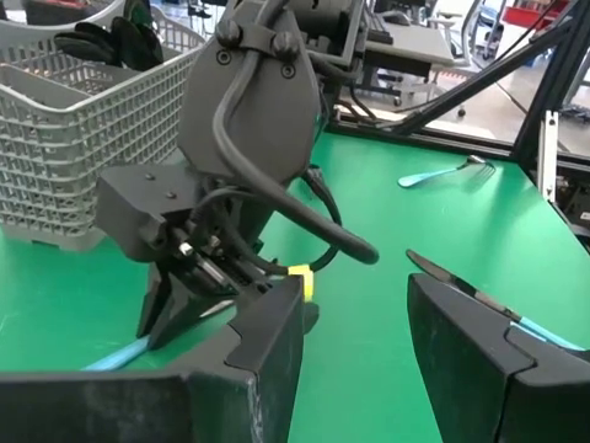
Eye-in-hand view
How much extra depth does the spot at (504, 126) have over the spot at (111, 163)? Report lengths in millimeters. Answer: 2642
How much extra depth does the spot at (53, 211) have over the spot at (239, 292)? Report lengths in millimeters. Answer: 98
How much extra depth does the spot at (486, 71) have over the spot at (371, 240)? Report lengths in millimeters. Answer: 168
